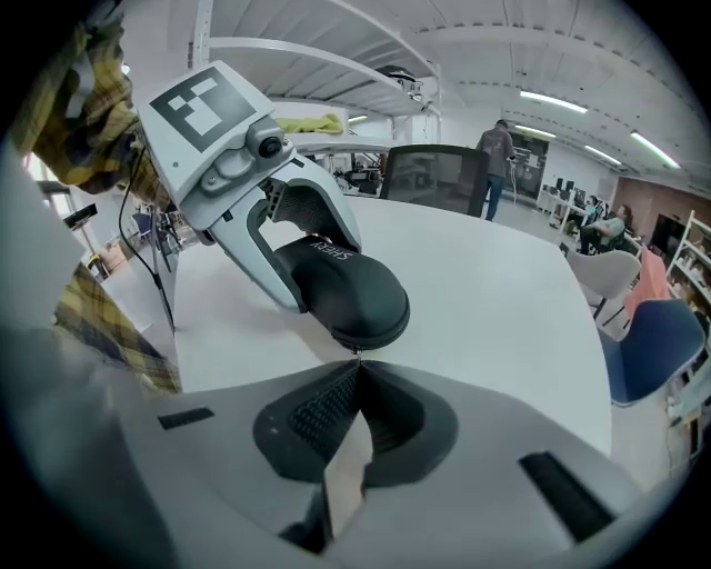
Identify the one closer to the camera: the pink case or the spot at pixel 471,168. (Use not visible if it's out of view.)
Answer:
not visible
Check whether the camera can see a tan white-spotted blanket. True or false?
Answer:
False
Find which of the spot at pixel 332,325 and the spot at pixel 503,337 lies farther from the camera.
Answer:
The spot at pixel 503,337
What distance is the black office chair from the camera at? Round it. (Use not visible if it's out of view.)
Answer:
66 cm
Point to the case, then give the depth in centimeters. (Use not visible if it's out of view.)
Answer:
344,291, 11 cm
